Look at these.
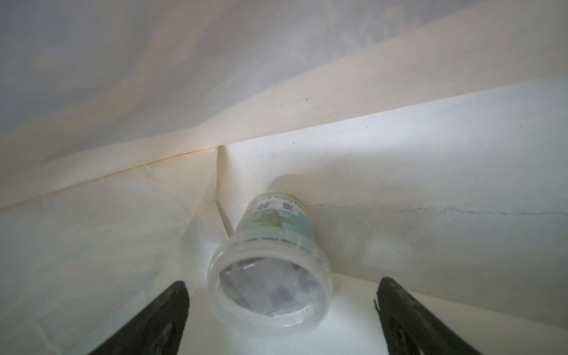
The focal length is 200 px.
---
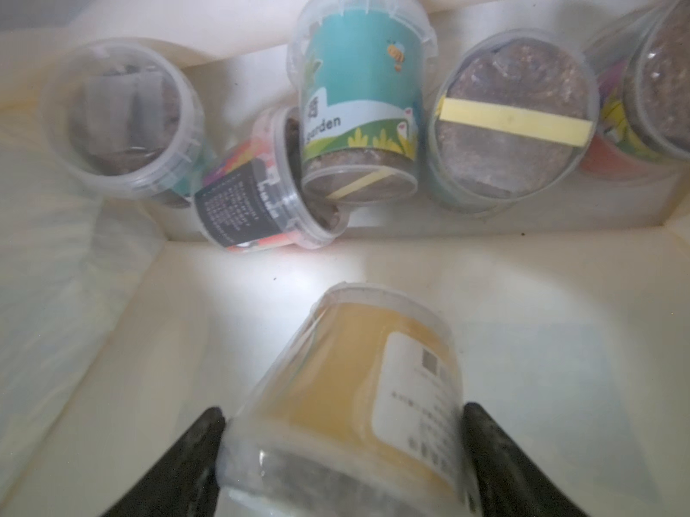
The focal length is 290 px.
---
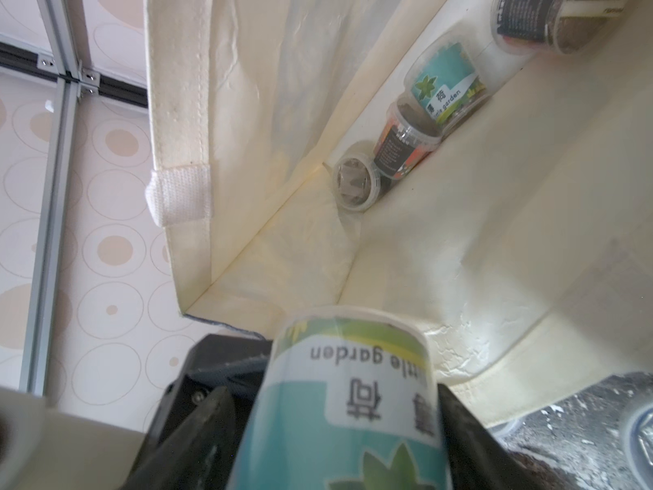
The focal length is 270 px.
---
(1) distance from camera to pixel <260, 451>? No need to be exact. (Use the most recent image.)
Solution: 6 centimetres.
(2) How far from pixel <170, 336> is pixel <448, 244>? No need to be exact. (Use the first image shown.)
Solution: 15 centimetres.
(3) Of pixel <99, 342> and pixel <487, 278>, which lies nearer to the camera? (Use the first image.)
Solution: Pixel <487, 278>.
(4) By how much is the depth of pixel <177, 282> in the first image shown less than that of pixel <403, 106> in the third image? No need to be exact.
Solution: 21 centimetres.
